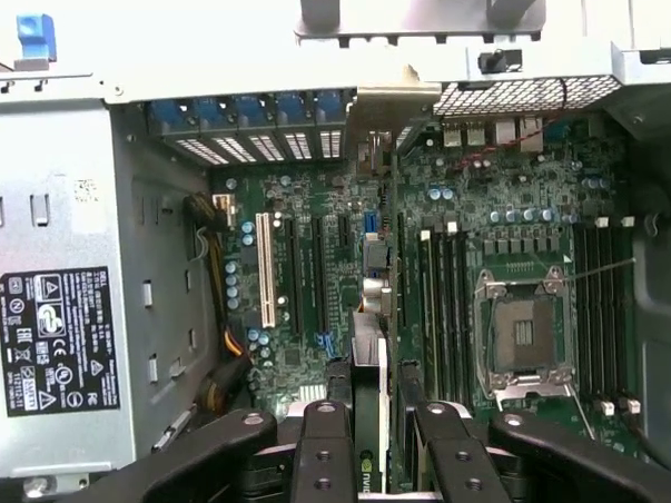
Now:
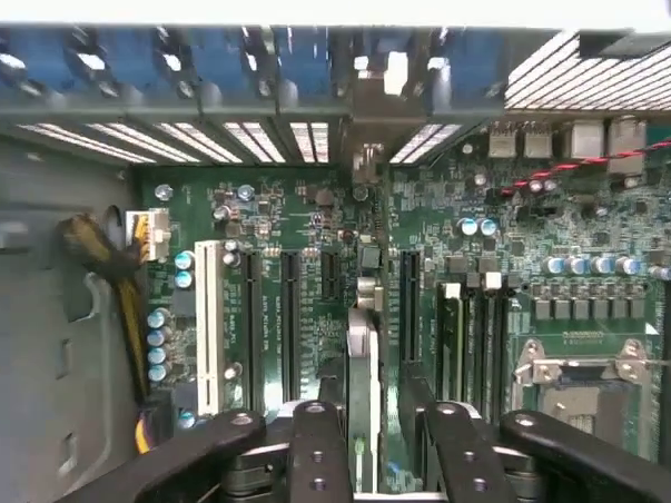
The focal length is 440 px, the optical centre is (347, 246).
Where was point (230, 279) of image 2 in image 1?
[278, 239]
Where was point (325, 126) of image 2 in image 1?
[339, 131]
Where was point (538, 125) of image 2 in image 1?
[474, 124]
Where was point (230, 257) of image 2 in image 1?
[278, 223]
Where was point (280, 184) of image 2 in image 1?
[308, 173]
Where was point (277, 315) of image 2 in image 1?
[310, 261]
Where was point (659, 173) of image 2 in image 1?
[563, 151]
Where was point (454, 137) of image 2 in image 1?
[412, 133]
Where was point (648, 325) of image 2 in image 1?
[565, 256]
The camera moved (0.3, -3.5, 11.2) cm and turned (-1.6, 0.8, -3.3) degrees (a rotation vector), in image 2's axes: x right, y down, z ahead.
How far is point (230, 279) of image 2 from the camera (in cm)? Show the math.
Same point in image 1: (278, 239)
Lens distortion: small
Corrected for the turn = (278, 239) rotated by (1.6, -0.8, 3.3) degrees = (272, 223)
Disparity in y = 223 - 279 = -56 px
Pixels from centre = 223 - 246 = -23 px
Depth = (focal length * move down - pixels from centre * move ahead) / disparity = (440 * (-3.5) - (-23) * 11.2) / (-56) = (-1540 - (-257.6)) / (-56) = -1282.4 / (-56) = 22.9 cm
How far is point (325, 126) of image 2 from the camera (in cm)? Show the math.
Same point in image 1: (339, 131)
Lens distortion: small
Corrected for the turn = (339, 131) rotated by (1.6, -0.8, 3.3) degrees = (340, 117)
Disparity in x = 340 - 325 = 15 px
Pixels from centre = 340 - 347 = -7 px
Depth = (focal length * move right - pixels from centre * move ahead) / disparity = (440 * 0.3 - (-7) * 11.2) / 15 = (132 - (-78.4)) / 15 = 210.4 / 15 = 14.0 cm
